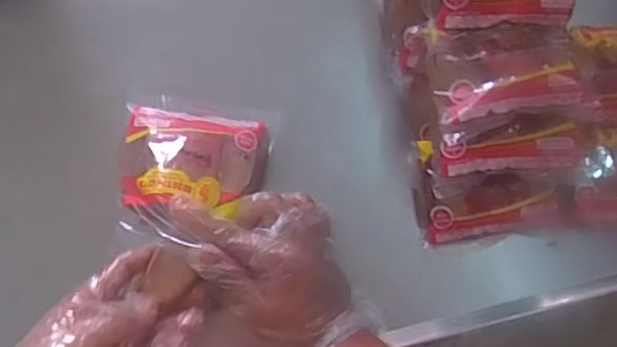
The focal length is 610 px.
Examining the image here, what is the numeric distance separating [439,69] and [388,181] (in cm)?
14.7

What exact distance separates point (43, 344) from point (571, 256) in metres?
0.481

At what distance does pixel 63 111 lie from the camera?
68.3 centimetres

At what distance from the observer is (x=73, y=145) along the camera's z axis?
689mm

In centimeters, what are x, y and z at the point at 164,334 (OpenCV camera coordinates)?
(-12.1, 13.6, 51.9)

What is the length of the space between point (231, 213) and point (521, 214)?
0.273m

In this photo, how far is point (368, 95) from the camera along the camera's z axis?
64.2 centimetres

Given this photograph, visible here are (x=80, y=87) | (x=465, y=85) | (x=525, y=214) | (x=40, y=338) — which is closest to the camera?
(x=40, y=338)

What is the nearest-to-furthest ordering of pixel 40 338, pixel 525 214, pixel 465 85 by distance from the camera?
pixel 40 338 → pixel 465 85 → pixel 525 214

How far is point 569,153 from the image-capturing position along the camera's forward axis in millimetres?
536

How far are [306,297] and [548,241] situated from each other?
25.7cm

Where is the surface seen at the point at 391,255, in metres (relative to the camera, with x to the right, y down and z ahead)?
(0.086, 0.085, 0.631)

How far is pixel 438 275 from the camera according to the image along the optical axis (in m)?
0.622

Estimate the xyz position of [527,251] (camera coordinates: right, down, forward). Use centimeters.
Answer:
(22.0, 7.9, 60.9)

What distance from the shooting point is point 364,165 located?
64.4 cm

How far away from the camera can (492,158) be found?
1.775 feet

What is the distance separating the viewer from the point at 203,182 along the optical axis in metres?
0.552

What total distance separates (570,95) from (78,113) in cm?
50.4

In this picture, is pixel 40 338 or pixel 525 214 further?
pixel 525 214

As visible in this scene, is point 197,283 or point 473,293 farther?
point 473,293

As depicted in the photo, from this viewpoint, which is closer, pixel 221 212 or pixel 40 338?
pixel 40 338

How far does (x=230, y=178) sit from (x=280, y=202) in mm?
67

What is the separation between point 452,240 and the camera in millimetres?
590
